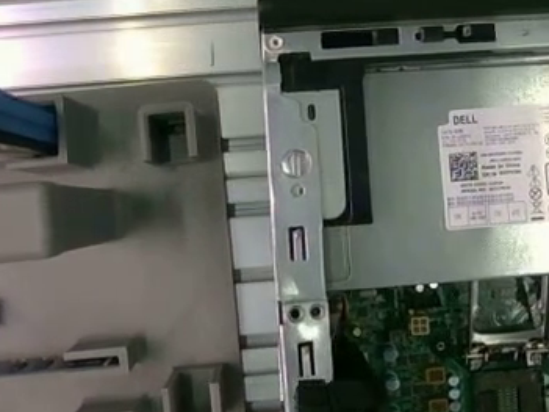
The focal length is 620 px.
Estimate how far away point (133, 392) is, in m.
0.36
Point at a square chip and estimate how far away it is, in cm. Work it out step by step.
Location: (509, 401)
Endpoints: (474, 409), (543, 405)
Apparent size = √((543 − 474)² + (409 − 405)²) = 69 px
Real size ≈ 4.0 cm
Depth = focal length × real size / apparent size = 620 × 4.0 / 69 = 35.9 cm
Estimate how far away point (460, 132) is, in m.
0.22
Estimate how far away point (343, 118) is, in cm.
21.1
